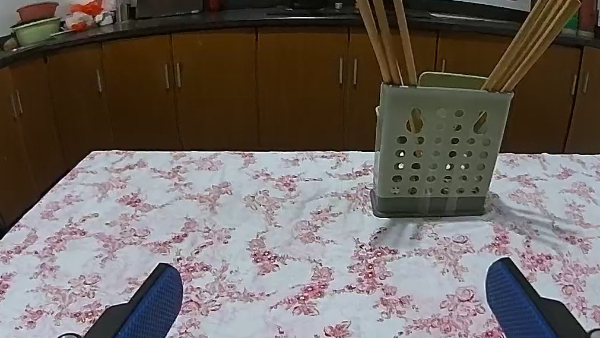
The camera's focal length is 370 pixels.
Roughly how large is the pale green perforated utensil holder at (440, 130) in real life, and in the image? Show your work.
Actual size ≈ 15.5 cm
Edges: (436, 215), (447, 73)
Size in the image = √((447 − 436)² + (215 − 73)²) = 142 px
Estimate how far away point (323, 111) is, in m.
1.56
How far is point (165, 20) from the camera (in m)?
1.54
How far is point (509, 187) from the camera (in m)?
0.45
